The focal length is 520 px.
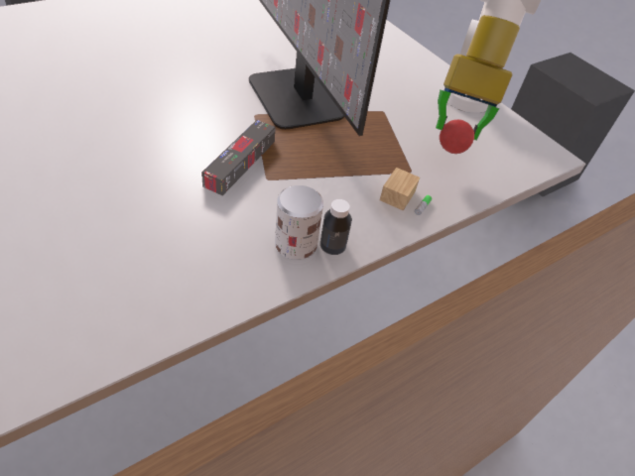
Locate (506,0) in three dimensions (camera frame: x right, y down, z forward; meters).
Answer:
(0.333, -0.418, 0.909)

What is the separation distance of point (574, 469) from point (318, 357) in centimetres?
89.0

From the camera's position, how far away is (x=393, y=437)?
552mm

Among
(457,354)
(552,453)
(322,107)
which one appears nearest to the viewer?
(457,354)

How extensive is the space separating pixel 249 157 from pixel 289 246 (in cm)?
24.2

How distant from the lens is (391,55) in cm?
138.3

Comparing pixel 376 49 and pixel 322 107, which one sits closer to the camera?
pixel 376 49

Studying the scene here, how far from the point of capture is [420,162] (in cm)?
108.8

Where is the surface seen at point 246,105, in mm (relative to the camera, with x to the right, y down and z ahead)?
(-159, -298, 1161)

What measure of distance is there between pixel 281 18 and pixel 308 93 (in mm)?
175

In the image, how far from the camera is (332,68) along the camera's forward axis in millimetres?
971

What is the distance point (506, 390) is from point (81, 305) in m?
0.66

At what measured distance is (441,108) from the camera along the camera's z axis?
990mm

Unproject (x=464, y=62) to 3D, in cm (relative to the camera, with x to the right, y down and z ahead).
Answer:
(27.2, -32.3, 95.3)

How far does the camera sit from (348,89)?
0.93 m

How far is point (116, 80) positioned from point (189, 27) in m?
0.31

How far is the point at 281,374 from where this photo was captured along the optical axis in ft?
5.77

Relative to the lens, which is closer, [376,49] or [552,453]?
[376,49]

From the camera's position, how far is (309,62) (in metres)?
1.07

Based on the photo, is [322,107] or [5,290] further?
[322,107]

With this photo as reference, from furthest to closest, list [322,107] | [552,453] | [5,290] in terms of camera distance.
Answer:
[552,453], [322,107], [5,290]

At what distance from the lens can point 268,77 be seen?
1.23 meters

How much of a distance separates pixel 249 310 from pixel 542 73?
2034mm
